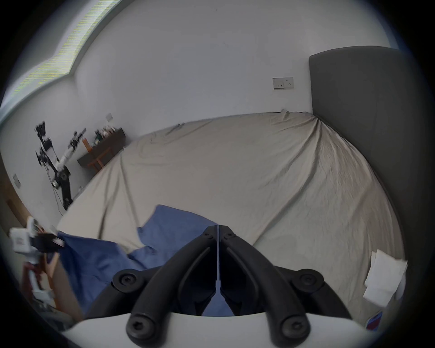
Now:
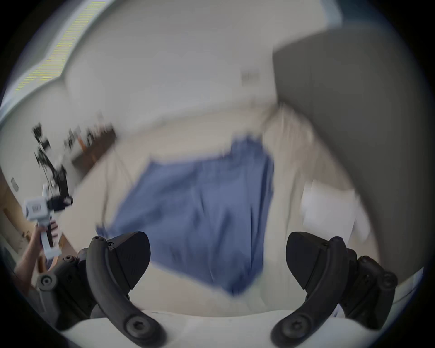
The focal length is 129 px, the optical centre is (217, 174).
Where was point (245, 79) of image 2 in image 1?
[278, 87]
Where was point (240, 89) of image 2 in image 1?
[271, 98]
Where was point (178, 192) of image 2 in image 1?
hidden
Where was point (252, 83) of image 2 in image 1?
[286, 92]
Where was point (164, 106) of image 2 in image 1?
[180, 111]
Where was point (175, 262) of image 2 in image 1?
out of view
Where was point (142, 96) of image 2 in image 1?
[155, 97]
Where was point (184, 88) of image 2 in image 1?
[204, 91]
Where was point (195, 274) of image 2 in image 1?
out of view
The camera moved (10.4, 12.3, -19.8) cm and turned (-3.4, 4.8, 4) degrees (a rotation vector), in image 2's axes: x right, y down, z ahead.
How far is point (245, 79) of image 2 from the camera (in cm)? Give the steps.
Same point in image 1: (278, 87)
Lens distortion: too large to triangulate
Estimated depth: about 101.5 cm
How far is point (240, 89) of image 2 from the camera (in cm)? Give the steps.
Same point in image 1: (271, 98)
Lens distortion: too large to triangulate
Estimated depth: about 109.4 cm
